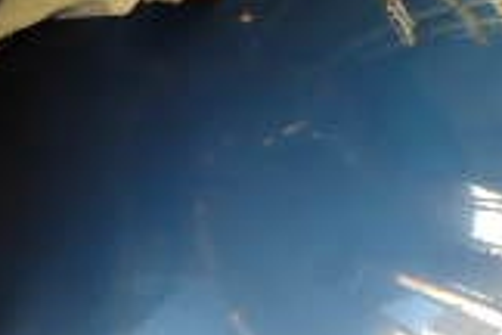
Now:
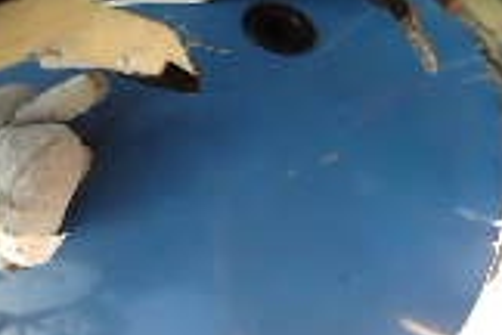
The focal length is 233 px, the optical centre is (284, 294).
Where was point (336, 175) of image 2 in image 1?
[237, 300]
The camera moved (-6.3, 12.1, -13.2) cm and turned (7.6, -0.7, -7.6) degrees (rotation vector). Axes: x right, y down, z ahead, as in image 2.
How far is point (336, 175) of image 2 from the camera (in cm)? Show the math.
Match in image 1: (237, 300)
Lens distortion: too large to triangulate
Depth ~ 20.1 cm
